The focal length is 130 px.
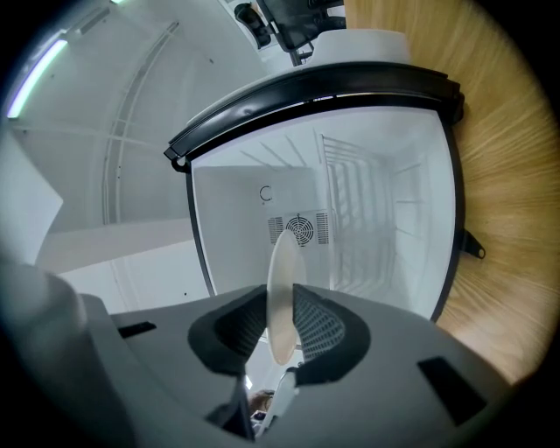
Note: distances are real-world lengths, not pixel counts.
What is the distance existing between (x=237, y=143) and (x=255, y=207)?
231 mm

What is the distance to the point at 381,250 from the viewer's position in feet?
1.003

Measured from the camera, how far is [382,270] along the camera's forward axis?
30.9 cm

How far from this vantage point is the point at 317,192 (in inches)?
13.43

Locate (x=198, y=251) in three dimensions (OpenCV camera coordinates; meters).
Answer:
(-0.169, 0.059, 0.243)

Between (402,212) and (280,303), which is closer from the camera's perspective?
(280,303)

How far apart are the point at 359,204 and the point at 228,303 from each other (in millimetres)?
353

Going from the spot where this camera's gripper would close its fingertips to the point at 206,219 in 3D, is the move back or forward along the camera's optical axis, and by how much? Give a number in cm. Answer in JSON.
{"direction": "forward", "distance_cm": 13.9}

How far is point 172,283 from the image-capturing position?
1.882 metres

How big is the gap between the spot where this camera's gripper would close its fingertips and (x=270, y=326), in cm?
3.5

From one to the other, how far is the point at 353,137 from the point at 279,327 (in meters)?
0.268

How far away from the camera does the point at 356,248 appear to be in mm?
333

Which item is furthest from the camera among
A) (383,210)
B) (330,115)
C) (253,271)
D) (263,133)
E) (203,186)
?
(253,271)

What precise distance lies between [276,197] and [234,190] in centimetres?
12.3

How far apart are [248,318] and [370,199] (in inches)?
14.20

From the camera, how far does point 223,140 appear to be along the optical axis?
182mm

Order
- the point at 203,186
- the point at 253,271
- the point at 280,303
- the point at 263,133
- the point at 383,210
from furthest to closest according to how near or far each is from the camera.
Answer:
the point at 253,271
the point at 383,210
the point at 203,186
the point at 263,133
the point at 280,303

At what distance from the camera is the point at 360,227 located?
1.051 ft

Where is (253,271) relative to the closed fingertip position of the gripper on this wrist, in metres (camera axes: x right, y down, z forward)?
(-0.070, 0.088, 0.256)

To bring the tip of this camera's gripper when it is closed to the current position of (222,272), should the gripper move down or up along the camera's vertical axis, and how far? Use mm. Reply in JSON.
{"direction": "down", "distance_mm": 57}

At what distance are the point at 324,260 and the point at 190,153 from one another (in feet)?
1.367

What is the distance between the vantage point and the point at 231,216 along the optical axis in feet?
1.006

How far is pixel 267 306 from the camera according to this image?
0.092 metres

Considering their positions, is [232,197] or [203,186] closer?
[203,186]

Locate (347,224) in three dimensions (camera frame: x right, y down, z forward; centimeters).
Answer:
(18.2, 0.5, 33.2)

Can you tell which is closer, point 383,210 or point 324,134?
point 324,134

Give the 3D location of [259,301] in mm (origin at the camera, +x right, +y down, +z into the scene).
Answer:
(-14, 55, 83)
